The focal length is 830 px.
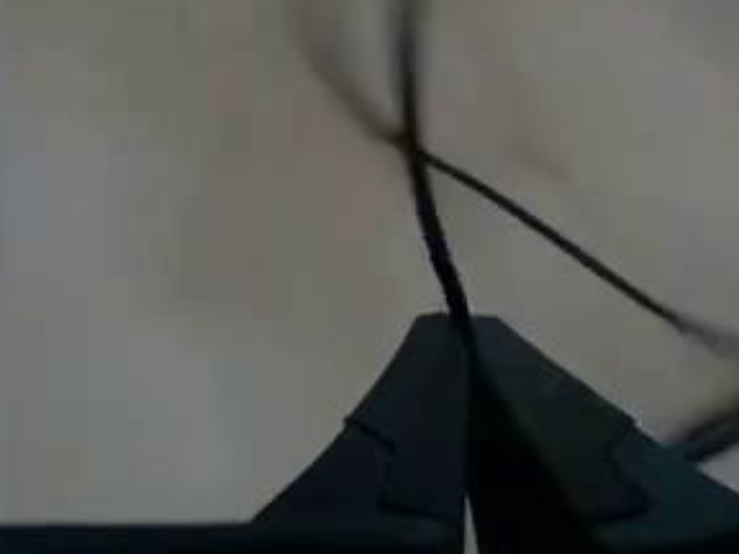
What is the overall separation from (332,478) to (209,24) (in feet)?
0.52

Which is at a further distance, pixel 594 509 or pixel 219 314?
pixel 219 314

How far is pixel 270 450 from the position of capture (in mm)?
172

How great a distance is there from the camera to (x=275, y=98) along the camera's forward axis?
193mm

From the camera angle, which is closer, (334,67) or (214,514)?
(214,514)

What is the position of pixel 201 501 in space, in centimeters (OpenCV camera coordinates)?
(-3.3, 4.4, 17.0)

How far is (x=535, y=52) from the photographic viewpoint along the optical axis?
19.1 cm

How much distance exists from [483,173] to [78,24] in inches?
4.22

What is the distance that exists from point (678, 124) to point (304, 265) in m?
0.09

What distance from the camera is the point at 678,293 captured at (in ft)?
0.57

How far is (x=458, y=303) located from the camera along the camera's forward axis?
0.18m

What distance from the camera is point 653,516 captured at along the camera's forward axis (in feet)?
0.20

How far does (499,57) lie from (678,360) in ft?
0.26

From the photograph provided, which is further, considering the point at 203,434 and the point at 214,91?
the point at 214,91

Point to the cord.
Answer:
(440, 244)

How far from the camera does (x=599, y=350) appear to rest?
172mm

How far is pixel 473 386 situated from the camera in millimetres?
85

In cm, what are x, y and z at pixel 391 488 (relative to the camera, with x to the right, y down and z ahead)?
(0.2, 1.6, 6.4)
